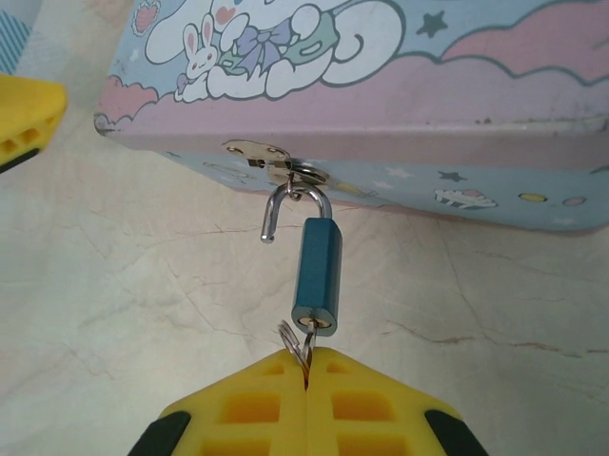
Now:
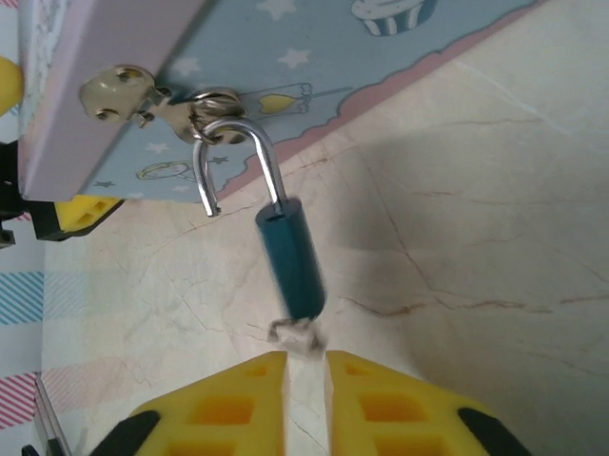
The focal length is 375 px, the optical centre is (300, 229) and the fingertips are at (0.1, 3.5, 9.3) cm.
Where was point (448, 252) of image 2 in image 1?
[501, 301]
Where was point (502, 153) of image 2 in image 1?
[557, 239]
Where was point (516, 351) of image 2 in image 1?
[547, 382]
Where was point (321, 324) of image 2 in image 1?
[364, 341]
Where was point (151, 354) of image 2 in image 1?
[122, 346]
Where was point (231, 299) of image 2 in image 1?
[256, 305]
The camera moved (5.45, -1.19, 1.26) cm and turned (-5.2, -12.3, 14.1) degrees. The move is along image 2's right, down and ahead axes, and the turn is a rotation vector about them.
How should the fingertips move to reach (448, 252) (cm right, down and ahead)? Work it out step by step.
Match in image 1: (501, 301)
Lens distortion: small
With the camera's turn undone = (501, 301) rotated by (5.2, 12.3, -14.1) degrees = (627, 206)
Shift in x = 627 - 448 = 179 px
Pixels from centre = 627 - 300 = 327 px
Depth = (focal length × move right - pixels from centre × move ahead) / shift = (375 × 5.45 - 327 × 1.26) / 179 = (2043.75 - 412.02) / 179 = 1631.73 / 179 = 9.1 cm
Right of the camera = (x - centre x) × depth / focal length = (448 - 300) × 9.1 / 375 = 3.6 cm
Down from the camera = (y - centre y) × depth / focal length = (252 - 229) × 9.1 / 375 = 0.6 cm
Offset = (right, down, depth) - fingertips = (3.6, 0.6, 9.1) - (0.1, 3.5, 9.3) = (3.5, -2.9, -0.2) cm
If I closed now, would that point be between the fingertips? no
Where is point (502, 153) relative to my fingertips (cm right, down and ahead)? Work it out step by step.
Match in image 1: (557, 239)
Lens distortion: small
With the camera's turn undone = (557, 239) rotated by (5.2, 12.3, -14.1) degrees = (690, 116)
Shift in x = 690 - 502 = 188 px
Pixels from centre = 690 - 300 = 390 px
Depth = (focal length × move right - pixels from centre × move ahead) / shift = (375 × 5.45 - 390 × 1.26) / 188 = (2043.75 - 491.4) / 188 = 1552.35 / 188 = 8.3 cm
Right of the camera = (x - centre x) × depth / focal length = (502 - 300) × 8.3 / 375 = 4.5 cm
Down from the camera = (y - centre y) × depth / focal length = (153 - 229) × 8.3 / 375 = -1.7 cm
Offset = (right, down, depth) - fingertips = (4.5, -1.7, 8.3) - (0.1, 3.5, 9.3) = (4.4, -5.2, -1.0) cm
If I closed now, would that point be between the fingertips? no
